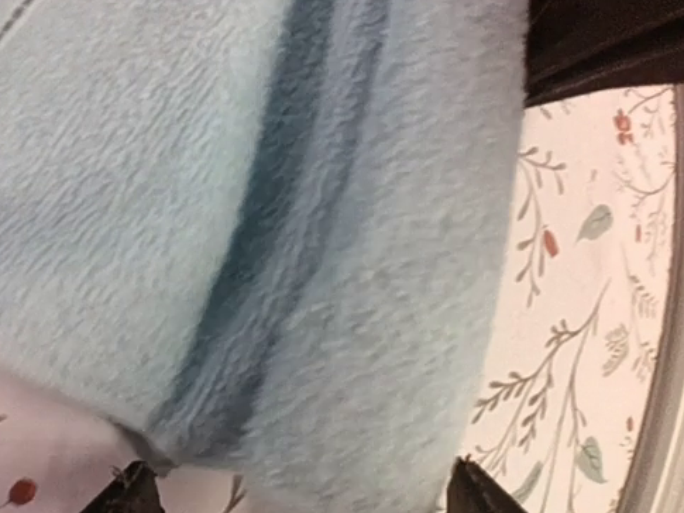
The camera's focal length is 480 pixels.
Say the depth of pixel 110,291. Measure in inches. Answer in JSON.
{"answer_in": 3.4}
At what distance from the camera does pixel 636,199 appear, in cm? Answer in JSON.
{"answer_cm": 19.5}
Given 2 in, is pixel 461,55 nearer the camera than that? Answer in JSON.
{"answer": false}
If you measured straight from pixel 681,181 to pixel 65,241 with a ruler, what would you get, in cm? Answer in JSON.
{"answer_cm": 28.9}
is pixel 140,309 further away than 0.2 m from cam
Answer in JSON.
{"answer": false}
